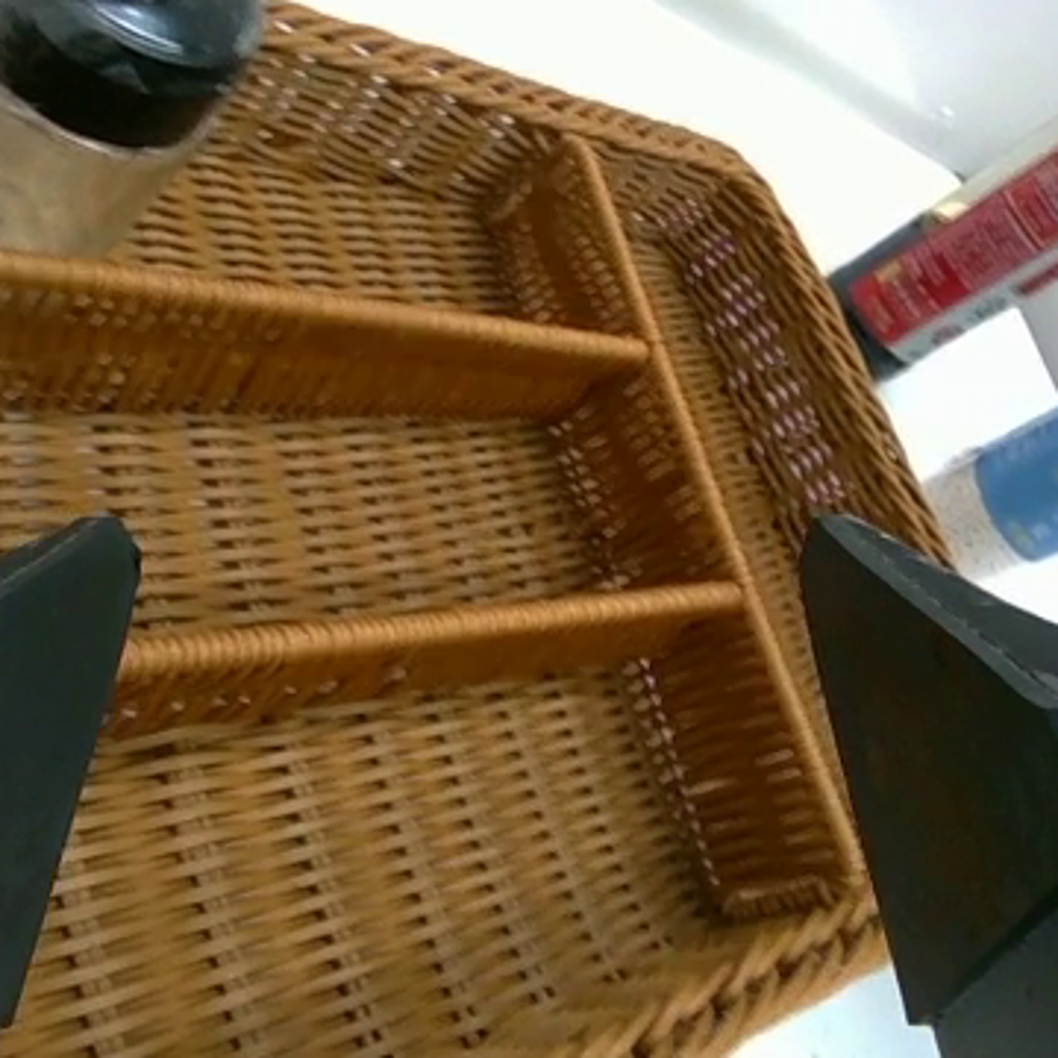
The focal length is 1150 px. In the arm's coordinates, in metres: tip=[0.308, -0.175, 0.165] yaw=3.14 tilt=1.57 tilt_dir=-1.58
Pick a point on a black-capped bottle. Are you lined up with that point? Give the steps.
Black-capped bottle: pixel (60, 48)
Where the gripper would land if lowered straight down: (51, 836)
Offset right in the image ≈ -0.064 m
Offset up in the image ≈ 0.099 m
Image right, in the arm's axes = (cos(yaw), sin(yaw)) = (cos(3.14), sin(3.14)) = (-1.000, 0.002)
Image up, in the arm's axes = (-sin(yaw), cos(yaw)) = (-0.002, -1.000)
Move = offset right × image right + offset up × image up = -0.064 × (-1.000, 0.002) + 0.099 × (-0.002, -1.000) = (0.064, -0.099) m
Goal = tip + move = (0.308, -0.175) + (0.064, -0.099) = (0.372, -0.274) m
Length of the move = √(0.064² + (-0.099)²) = 0.118 m
Lined up (within 0.02 m)? 0.118 ≥ 0.02, so no
